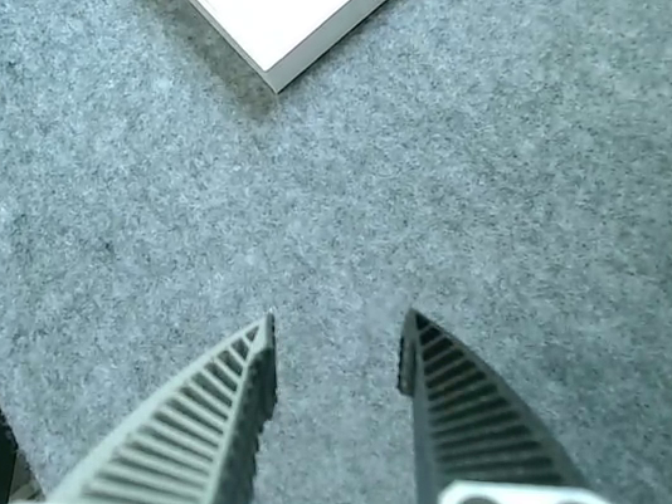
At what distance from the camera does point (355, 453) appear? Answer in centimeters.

Looking through the camera, point (355, 453) is about 22.4 centimeters away.

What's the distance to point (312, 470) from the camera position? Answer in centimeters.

Point (312, 470) is at a depth of 22.5 centimeters.

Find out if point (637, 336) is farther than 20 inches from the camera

No

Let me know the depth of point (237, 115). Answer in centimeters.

Point (237, 115) lies at roughly 25.5 centimeters from the camera.

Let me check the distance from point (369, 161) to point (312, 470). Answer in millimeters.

A straight line from point (369, 161) to point (312, 470) would be 128 millimeters long.

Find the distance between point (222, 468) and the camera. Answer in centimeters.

In this image, the depth of point (222, 468) is roughly 8.9 centimeters.

